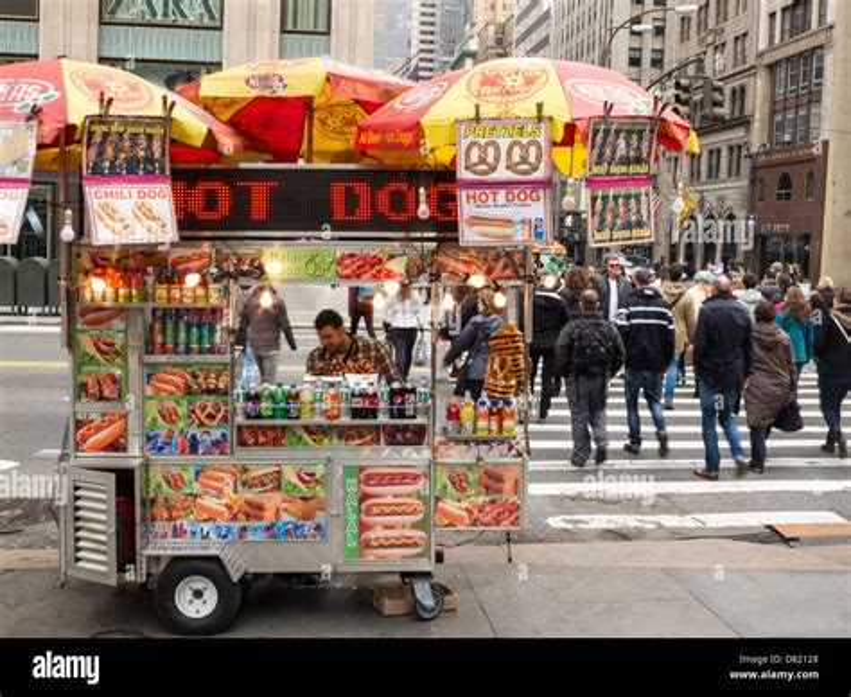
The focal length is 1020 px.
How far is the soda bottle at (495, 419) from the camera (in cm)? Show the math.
Edges: (496, 398), (494, 435)
Physical span ≈ 24.2 cm
Span in pixels = sqrt((496 - 494)^2 + (435 - 398)^2) = 37 px
Distance from the camera = focal length * physical span / span in pixels = 1020 * 24.2 / 37 = 667.1 cm
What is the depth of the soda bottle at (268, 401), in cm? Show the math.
Edges: (267, 383), (266, 418)
Physical span ≈ 21.5 cm
Span in pixels = sqrt((267 - 266)^2 + (418 - 383)^2) = 35 px
Distance from the camera = focal length * physical span / span in pixels = 1020 * 21.5 / 35 = 626.6 cm
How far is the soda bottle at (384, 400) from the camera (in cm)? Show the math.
Edges: (384, 376), (383, 419)
Physical span ≈ 26.9 cm
Span in pixels = sqrt((384 - 383)^2 + (419 - 376)^2) = 43 px
Distance from the camera = focal length * physical span / span in pixels = 1020 * 26.9 / 43 = 638.1 cm
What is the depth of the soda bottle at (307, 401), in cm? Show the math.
Edges: (307, 383), (307, 419)
Physical span ≈ 22.4 cm
Span in pixels = 419 - 383 = 36 px
Distance from the camera = focal length * physical span / span in pixels = 1020 * 22.4 / 36 = 634.7 cm
